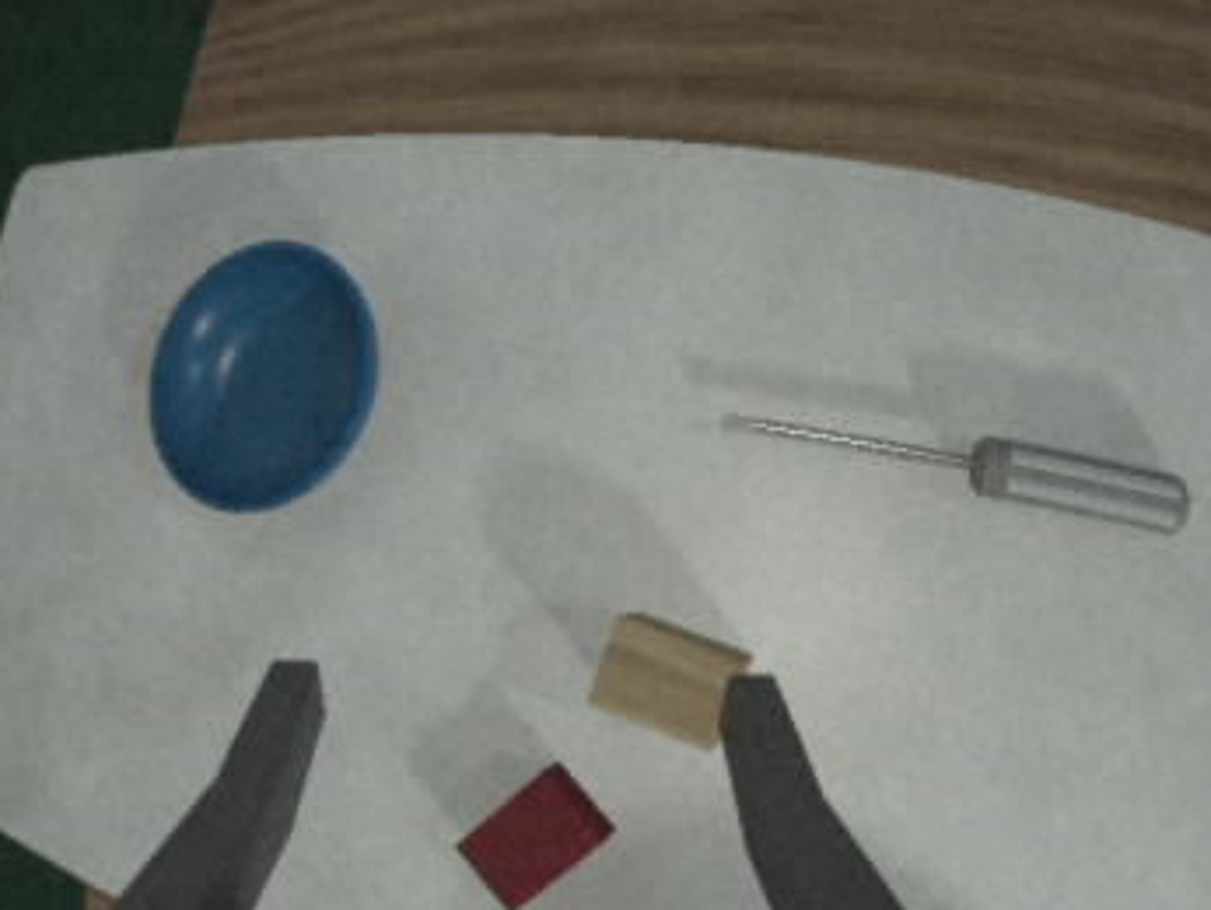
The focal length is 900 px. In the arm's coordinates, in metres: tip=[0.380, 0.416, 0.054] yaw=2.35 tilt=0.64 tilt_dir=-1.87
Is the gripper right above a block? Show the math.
Block: at (666, 677)
Spot straight below the gripper: (647, 656)
Error right in the image: about 0.006 m
Error up in the image: about -0.005 m
Image right, in the arm's axes = (cos(yaw), sin(yaw)) = (cos(2.35), sin(2.35)) = (-0.703, 0.711)
Image up, in the arm's axes = (-sin(yaw), cos(yaw)) = (-0.711, -0.703)
Move = error right * image right + error up * image up = 0.006 * (-0.703, 0.711) + (-0.005) * (-0.711, -0.703) = (-0.001, 0.008) m
Target = tip + move = (0.380, 0.416) + (-0.001, 0.008) = (0.379, 0.424) m
Length of the move = sqrt((-0.001)^2 + 0.008^2) = 0.008 m
Lined up (within 0.02 m)? 0.008 < 0.02, so yes
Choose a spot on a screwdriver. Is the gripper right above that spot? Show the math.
Screwdriver: at (1030, 477)
Spot straight below the gripper: (647, 656)
Error right in the image: about 0.110 m
Error up in the image: about 0.054 m
Image right, in the arm's axes = (cos(yaw), sin(yaw)) = (cos(2.35), sin(2.35)) = (-0.703, 0.711)
Image up, in the arm's axes = (-sin(yaw), cos(yaw)) = (-0.711, -0.703)
Move = error right * image right + error up * image up = 0.110 * (-0.703, 0.711) + 0.054 * (-0.711, -0.703) = (-0.116, 0.040) m
Target = tip + move = (0.380, 0.416) + (-0.116, 0.040) = (0.264, 0.456) m
Length of the move = sqrt((-0.116)^2 + 0.040^2) = 0.123 m
Lined up (within 0.02 m)? 0.123 >= 0.02, so no
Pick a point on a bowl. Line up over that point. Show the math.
Bowl: at (264, 376)
Spot straight below the gripper: (647, 656)
Error right in the image: about -0.154 m
Error up in the image: about 0.095 m
Image right, in the arm's axes = (cos(yaw), sin(yaw)) = (cos(2.35), sin(2.35)) = (-0.703, 0.711)
Image up, in the arm's axes = (-sin(yaw), cos(yaw)) = (-0.711, -0.703)
Move = error right * image right + error up * image up = -0.154 * (-0.703, 0.711) + 0.095 * (-0.711, -0.703) = (0.041, -0.176) m
Target = tip + move = (0.380, 0.416) + (0.041, -0.176) = (0.421, 0.240) m
Length of the move = sqrt(0.041^2 + (-0.176)^2) = 0.181 m
Lined up already (within 0.02 m)? 0.181 >= 0.02, so no
